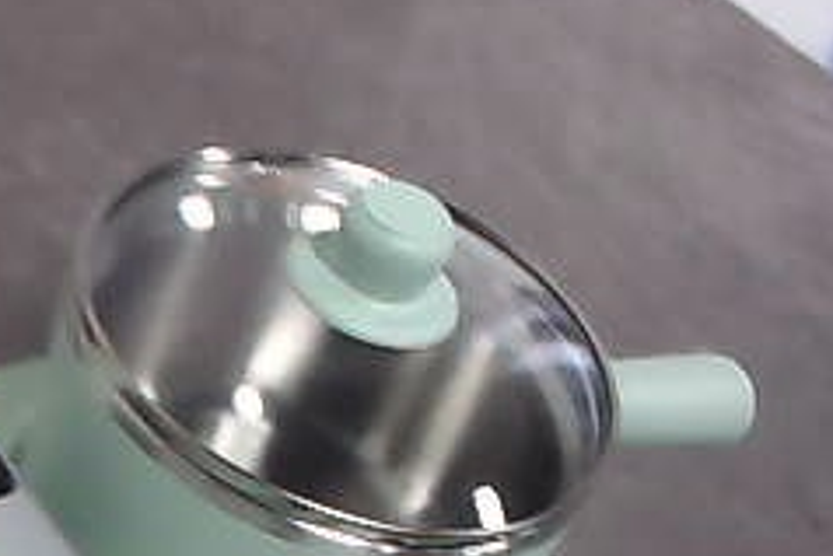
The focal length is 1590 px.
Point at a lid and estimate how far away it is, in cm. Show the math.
Location: (327, 344)
Edge pixels: (105, 212), (576, 501)
Size in the image = √((576 − 105)² + (501 − 212)²) = 553 px
Real size ≈ 15.0 cm
Distance from the camera = focal length × real size / size in the image = 1590 × 15.0 / 553 = 43.1 cm
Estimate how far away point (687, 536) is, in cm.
64.5
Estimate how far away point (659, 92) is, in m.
0.93
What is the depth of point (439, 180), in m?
0.80
